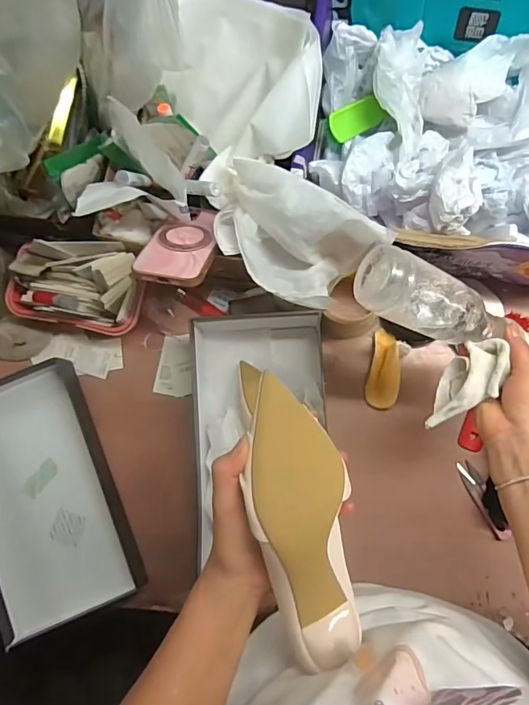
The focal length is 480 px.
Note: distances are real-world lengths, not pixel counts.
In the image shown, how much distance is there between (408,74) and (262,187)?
224mm

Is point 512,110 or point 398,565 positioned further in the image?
point 398,565

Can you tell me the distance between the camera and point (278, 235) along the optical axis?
52.5 centimetres

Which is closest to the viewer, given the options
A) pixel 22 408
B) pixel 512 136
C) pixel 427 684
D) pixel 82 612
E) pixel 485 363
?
pixel 427 684

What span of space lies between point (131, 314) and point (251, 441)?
318 millimetres

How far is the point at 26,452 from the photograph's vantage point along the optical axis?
2.161 feet

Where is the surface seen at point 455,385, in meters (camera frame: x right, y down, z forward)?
(0.187, 0.032, 0.447)

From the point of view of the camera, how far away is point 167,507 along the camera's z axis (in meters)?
0.628

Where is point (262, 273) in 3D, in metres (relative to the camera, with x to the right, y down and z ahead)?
(0.001, -0.089, 0.544)

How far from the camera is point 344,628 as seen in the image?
35.4 centimetres

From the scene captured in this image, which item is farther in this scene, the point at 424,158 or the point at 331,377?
the point at 331,377

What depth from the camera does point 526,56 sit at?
0.516m

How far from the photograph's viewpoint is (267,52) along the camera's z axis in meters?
0.549

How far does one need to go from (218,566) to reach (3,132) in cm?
48.5

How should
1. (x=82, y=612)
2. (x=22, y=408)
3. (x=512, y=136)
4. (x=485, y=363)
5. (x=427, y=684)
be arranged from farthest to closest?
(x=22, y=408) → (x=82, y=612) → (x=512, y=136) → (x=485, y=363) → (x=427, y=684)

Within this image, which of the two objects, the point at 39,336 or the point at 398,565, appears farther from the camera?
the point at 39,336

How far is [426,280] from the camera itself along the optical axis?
16.70 inches

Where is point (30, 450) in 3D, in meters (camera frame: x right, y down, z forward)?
(-0.294, 0.126, 0.658)

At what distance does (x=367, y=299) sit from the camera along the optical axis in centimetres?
41.7

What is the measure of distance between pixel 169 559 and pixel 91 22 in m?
0.636

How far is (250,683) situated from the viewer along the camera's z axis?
0.404 m

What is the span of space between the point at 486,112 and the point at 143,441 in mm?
590

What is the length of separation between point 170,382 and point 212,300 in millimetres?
123
